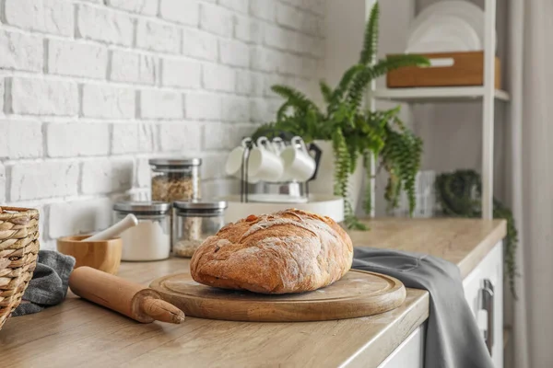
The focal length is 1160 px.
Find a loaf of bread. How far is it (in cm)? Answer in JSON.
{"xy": [275, 253], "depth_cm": 164.2}
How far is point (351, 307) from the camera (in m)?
1.64
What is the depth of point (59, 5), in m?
1.98
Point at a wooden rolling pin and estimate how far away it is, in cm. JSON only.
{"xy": [123, 296], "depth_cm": 162.7}
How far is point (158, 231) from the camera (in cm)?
201.9
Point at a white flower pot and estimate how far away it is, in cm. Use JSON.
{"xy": [329, 171], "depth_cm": 255.5}
